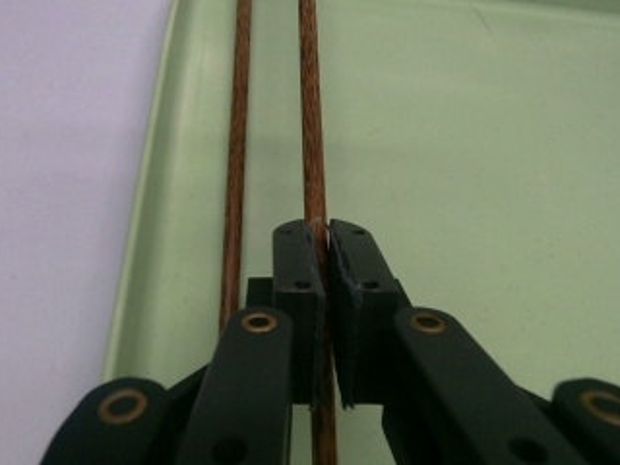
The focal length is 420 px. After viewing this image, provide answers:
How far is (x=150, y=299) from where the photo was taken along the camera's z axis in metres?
0.121

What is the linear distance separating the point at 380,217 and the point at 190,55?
0.347ft

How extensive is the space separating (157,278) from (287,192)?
0.177 ft

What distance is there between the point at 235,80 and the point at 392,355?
137mm

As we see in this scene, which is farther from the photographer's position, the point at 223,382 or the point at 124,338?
the point at 124,338

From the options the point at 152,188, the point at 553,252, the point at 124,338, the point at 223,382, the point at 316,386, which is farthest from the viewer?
the point at 553,252

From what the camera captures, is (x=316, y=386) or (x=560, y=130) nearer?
(x=316, y=386)

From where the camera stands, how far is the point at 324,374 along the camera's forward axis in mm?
86

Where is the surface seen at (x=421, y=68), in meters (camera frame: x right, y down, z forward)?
(0.051, -0.076, 0.199)

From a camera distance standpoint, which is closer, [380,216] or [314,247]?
[314,247]

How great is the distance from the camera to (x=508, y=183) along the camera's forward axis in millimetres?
173

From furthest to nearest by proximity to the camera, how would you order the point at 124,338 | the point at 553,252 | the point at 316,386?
the point at 553,252
the point at 124,338
the point at 316,386

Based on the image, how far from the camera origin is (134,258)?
0.394 feet

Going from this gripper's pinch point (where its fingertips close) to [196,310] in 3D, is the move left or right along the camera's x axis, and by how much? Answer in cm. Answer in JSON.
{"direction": "left", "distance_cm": 3.5}

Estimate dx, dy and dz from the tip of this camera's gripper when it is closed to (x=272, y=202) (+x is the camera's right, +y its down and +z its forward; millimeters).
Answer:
(-14, -17, 34)

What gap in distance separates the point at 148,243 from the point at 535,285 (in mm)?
132

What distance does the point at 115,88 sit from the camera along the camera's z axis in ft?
0.528

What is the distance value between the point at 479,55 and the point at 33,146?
204mm

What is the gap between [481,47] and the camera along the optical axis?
21.7 cm

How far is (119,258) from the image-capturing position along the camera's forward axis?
12.6 cm

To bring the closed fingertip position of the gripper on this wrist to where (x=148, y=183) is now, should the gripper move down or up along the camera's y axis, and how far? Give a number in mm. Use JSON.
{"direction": "up", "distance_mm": 23}

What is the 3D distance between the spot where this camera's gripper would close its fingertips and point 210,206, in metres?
0.048

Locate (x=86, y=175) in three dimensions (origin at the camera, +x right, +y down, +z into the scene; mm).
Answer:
(-78, -20, 139)

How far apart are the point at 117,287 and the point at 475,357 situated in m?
0.101

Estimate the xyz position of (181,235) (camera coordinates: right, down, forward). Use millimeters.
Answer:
(-42, 1, 134)

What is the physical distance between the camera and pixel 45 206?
13.0 cm

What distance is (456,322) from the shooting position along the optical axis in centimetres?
7.4
